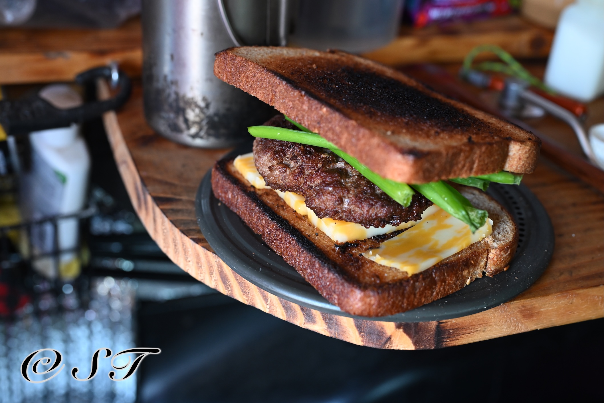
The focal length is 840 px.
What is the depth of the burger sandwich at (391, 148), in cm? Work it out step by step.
Edges: (211, 171), (533, 171)
True size ≈ 14.9 cm
Size in the image = 533 − 211 = 322 px
Distance from the camera = focal length × true size / size in the image = 840 × 14.9 / 322 = 38.9 cm
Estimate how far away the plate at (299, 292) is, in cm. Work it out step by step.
Edges: (200, 229), (554, 243)
True size ≈ 17.7 cm
Size in the image = √((554 − 200)² + (243 − 229)²) = 354 px
Distance from the camera = focal length × true size / size in the image = 840 × 17.7 / 354 = 42.0 cm
